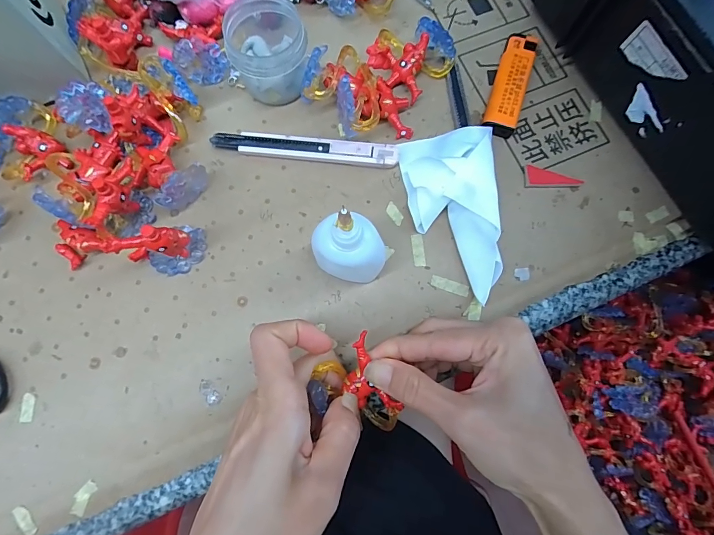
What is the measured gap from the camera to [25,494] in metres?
0.226

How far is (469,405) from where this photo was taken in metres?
0.177

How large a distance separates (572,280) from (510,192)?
0.241ft

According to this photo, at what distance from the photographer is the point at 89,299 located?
0.820 ft

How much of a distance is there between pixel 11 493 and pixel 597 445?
51.9 centimetres

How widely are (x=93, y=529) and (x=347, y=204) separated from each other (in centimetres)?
25.9

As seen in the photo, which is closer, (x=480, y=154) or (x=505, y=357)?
(x=505, y=357)

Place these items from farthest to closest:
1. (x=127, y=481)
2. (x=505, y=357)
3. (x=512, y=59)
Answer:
(x=512, y=59)
(x=127, y=481)
(x=505, y=357)

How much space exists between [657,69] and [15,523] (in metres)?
0.475

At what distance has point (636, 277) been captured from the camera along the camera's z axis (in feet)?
0.870

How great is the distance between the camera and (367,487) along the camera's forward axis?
0.377 metres

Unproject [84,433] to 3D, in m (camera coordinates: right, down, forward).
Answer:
(-0.170, 0.103, 0.234)

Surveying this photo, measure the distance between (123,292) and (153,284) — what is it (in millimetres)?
20

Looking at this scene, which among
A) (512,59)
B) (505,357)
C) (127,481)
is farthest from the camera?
(512,59)

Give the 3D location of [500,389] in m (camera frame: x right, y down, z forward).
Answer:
(0.070, 0.060, 0.184)

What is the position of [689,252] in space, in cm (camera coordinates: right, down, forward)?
(24.0, -1.1, 27.1)

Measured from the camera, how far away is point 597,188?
26.8 cm

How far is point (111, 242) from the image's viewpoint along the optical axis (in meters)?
0.209

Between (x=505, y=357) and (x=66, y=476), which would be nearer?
(x=505, y=357)

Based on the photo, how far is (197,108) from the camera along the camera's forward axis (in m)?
0.276

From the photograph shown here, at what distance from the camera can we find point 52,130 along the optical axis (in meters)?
0.272

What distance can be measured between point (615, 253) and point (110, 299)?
34.4cm
